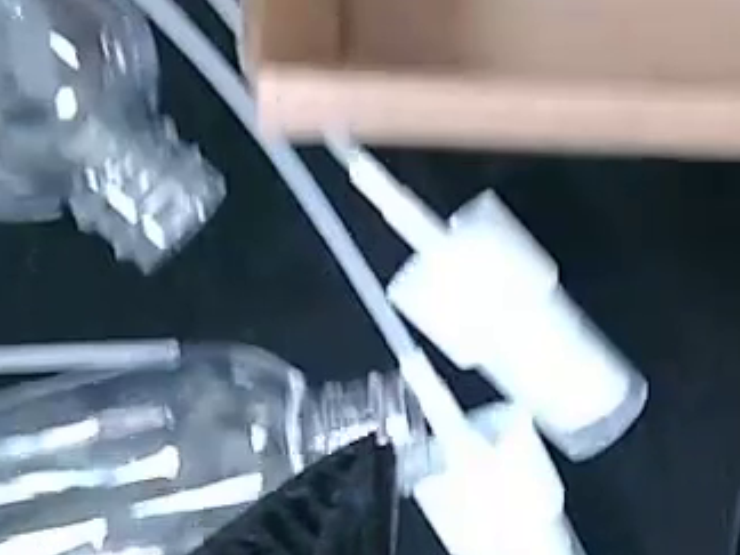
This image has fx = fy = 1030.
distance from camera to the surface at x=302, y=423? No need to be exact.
18 cm.
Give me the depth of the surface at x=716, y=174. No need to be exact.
17 cm.
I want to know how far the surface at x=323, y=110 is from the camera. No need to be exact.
13 cm.
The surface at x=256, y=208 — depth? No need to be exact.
17 cm.
